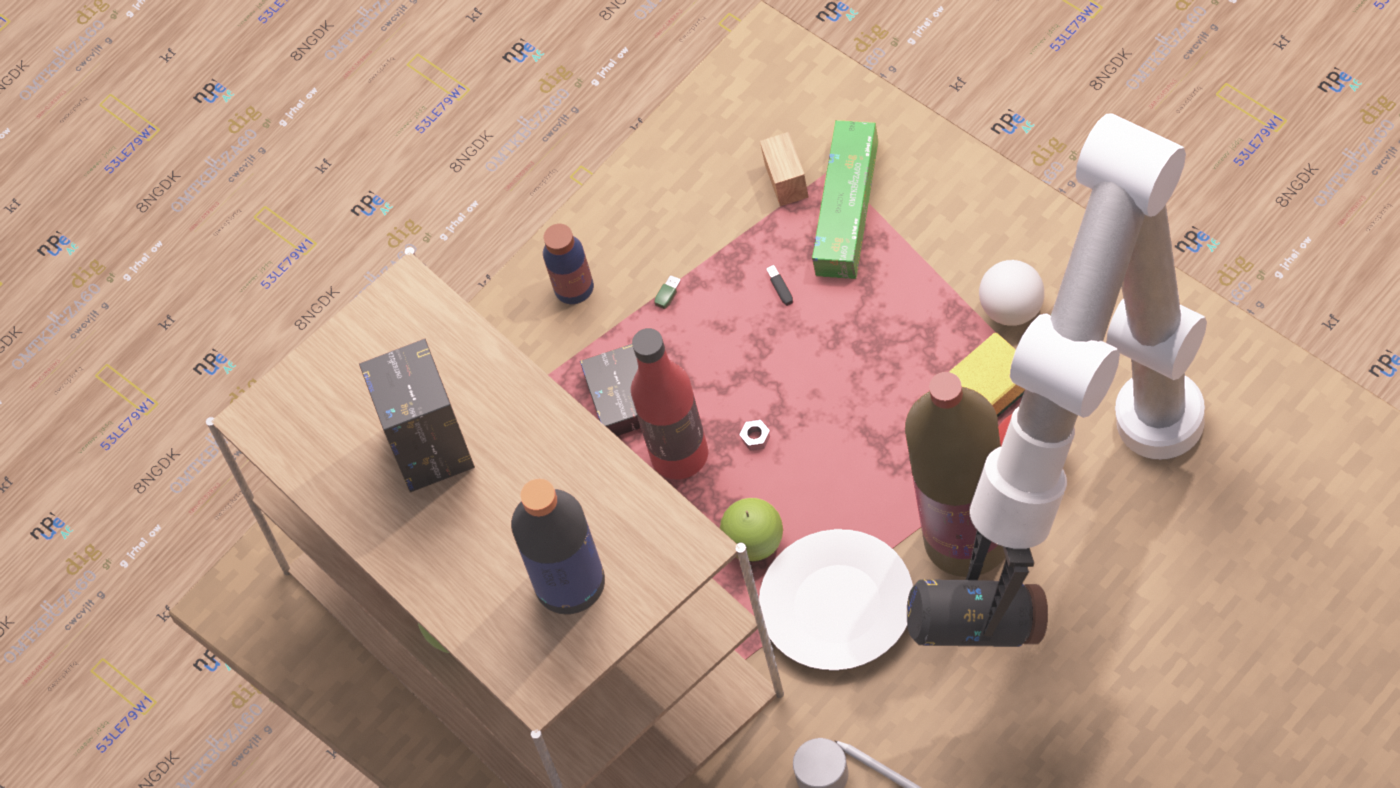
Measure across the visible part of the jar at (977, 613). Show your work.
Physical size ≈ 13.2 cm
Opposite edges: (906, 612), (1047, 614)
Apparent size = √((1047 - 906)² + (614 - 612)²) = 141 px
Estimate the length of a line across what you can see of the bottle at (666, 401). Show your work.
Physical size ≈ 5.9 cm
Opposite edges: (636, 411), (693, 394)
Apparent size = √((693 - 636)² + (411 - 394)²) = 59 px
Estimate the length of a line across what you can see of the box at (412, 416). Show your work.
Physical size ≈ 6.4 cm
Opposite edges: (382, 428), (449, 403)
Apparent size = √((449 - 382)² + (428 - 403)²) = 72 px
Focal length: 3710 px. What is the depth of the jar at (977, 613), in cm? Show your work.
Depth = focal length × physical size / apparent size = 3710 × 13.2 / 141 = 347.3 cm
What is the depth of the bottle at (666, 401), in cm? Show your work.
Depth = focal length × physical size / apparent size = 3710 × 5.9 / 59 = 371.0 cm
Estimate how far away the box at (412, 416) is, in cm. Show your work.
Depth = focal length × physical size / apparent size = 3710 × 6.4 / 72 = 329.8 cm
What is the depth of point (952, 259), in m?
3.85
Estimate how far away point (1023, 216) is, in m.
3.86
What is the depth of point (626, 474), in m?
3.41
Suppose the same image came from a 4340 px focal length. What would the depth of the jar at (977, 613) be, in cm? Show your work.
Depth = focal length × physical size / apparent size = 4340 × 13.2 / 141 = 406.3 cm
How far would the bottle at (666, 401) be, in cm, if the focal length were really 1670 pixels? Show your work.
Depth = focal length × physical size / apparent size = 1670 × 5.9 / 59 = 167.0 cm
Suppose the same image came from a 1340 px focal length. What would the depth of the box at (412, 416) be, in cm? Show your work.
Depth = focal length × physical size / apparent size = 1340 × 6.4 / 72 = 119.1 cm
